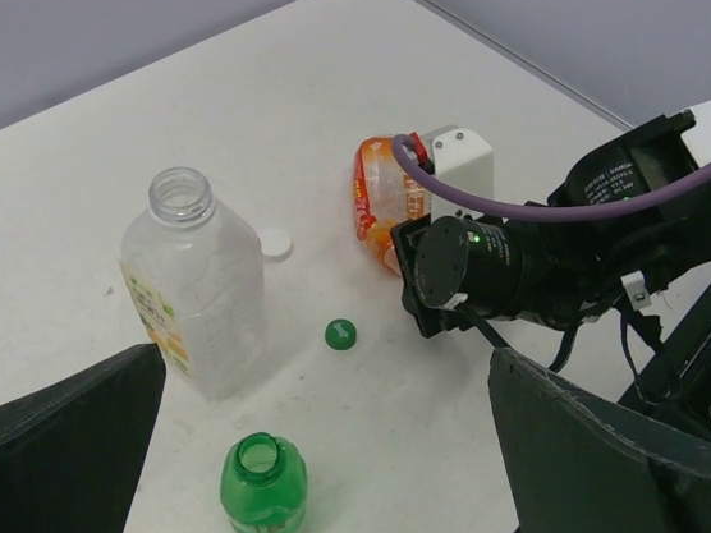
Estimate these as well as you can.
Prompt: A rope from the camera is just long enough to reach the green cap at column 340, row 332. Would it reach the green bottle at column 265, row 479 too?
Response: yes

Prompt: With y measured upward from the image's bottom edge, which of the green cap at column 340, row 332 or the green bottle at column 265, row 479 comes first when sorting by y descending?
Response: the green cap

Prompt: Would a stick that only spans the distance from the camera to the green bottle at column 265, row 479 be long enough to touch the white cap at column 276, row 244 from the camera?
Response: no

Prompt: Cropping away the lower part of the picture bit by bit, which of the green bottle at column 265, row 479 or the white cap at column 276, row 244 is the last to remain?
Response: the white cap

